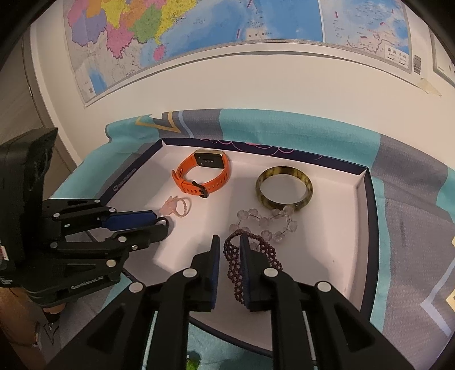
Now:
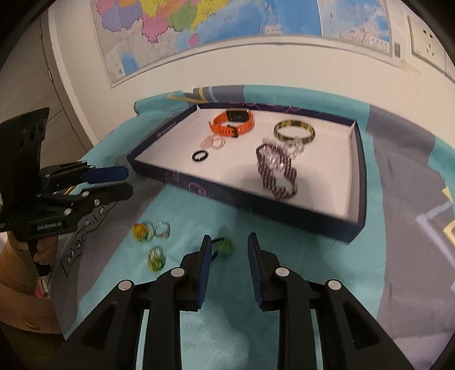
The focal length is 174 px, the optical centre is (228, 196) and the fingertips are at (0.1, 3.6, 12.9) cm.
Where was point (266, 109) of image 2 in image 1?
[246, 150]
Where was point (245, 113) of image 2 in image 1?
[219, 157]
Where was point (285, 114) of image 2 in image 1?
[272, 157]
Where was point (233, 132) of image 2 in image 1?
[201, 191]
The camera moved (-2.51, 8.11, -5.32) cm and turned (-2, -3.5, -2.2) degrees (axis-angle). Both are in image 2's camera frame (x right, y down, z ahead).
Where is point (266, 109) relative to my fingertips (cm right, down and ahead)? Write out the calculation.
Match in image 1: (246, 150)
Lens distortion: too large to triangulate
Depth by eye: about 25.9 cm
Right of the camera: about 6.2 cm
Down from the camera: about -14.4 cm
From the fingertips = (right, down, depth) - fingertips = (6.2, -14.4, 25.9) - (0.1, 3.6, 12.9) = (6.1, -18.0, 13.0) cm
Between the fingers? no
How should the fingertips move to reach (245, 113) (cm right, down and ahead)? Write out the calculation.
Match in image 1: (219, 157)
Lens distortion: too large to triangulate
Depth by eye: about 26.2 cm
Right of the camera: about 2.8 cm
Down from the camera: about -13.6 cm
From the fingertips = (right, down, depth) - fingertips = (2.8, -13.6, 26.2) - (0.1, 3.6, 12.9) = (2.7, -17.2, 13.3) cm
Between the fingers? no
